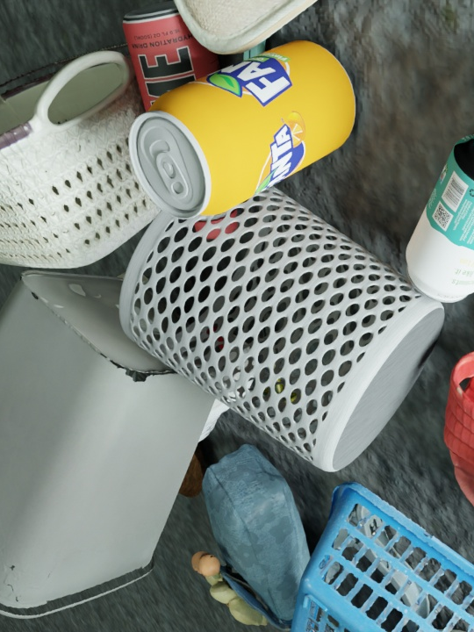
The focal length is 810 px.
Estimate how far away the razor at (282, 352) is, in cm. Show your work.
Edges: (285, 295), (284, 415)
Real size across the line of sight ≈ 10.8 cm
Size in the image = √((285 − 284)² + (415 − 295)²) = 120 px
Distance from the camera = focal length × real size ÷ size in the image = 810 × 10.8 ÷ 120 = 72.9 cm
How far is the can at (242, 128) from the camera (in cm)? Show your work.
Edges: (139, 181), (348, 76)
Real size across the line of sight ≈ 15.1 cm
Size in the image = √((348 − 139)² + (181 − 76)²) = 234 px
Distance from the camera = focal length × real size ÷ size in the image = 810 × 15.1 ÷ 234 = 52.3 cm
